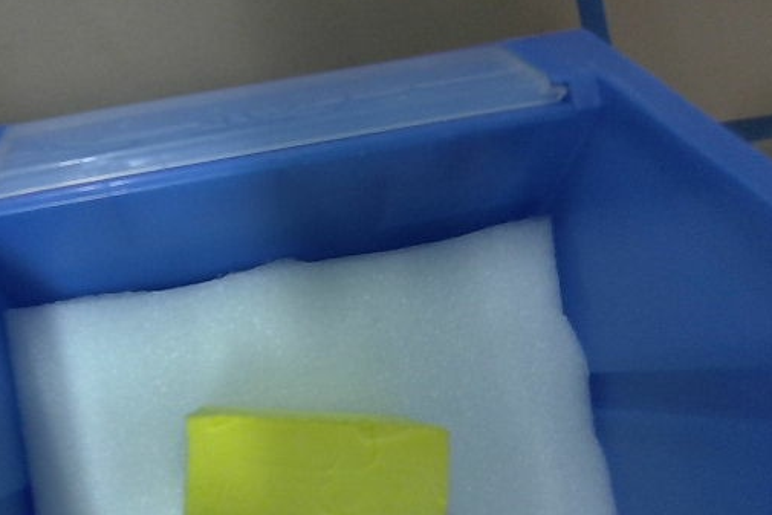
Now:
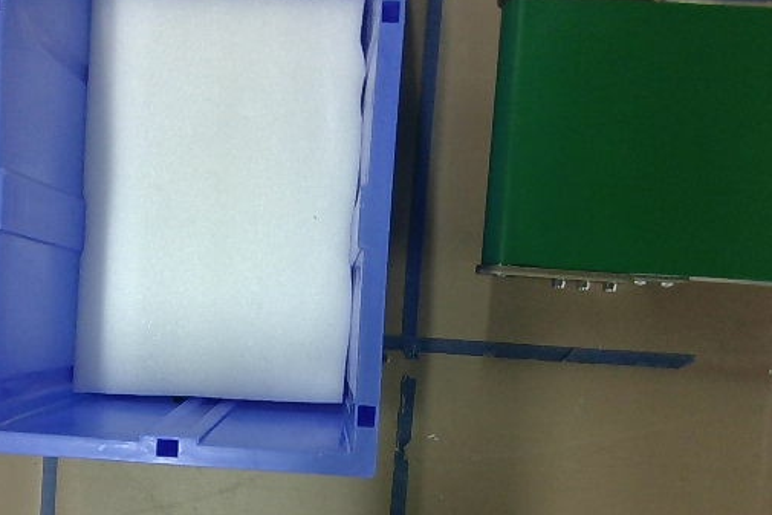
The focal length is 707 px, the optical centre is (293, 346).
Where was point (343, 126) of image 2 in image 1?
[575, 483]
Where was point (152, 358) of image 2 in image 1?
out of view
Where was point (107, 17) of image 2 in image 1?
[52, 381]
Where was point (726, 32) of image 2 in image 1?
out of view
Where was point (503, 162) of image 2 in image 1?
out of view
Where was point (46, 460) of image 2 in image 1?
out of view
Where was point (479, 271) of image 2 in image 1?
out of view
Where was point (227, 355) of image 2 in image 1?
out of view
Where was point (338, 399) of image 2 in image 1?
out of view
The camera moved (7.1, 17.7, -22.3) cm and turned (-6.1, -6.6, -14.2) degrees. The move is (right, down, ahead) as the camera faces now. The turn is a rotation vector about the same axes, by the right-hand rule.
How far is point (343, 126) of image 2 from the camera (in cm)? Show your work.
Match in image 1: (575, 483)
Lens distortion: small
With the camera's turn undone = (575, 483) rotated by (6.1, 6.6, 14.2) degrees = (631, 489)
Shift in y = 489 - 126 = 363 px
Pixels from centre = 489 - 346 = 143 px
Depth = (focal length * move down - pixels from centre * move ahead) / shift = (707 * 17.7 - 143 * (-22.3)) / 363 = (12513.9 - (-3188.9)) / 363 = 15702.8 / 363 = 43.3 cm
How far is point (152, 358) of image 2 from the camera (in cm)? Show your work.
Match in image 1: out of view, so can't triangulate
Estimated depth: about 44.6 cm
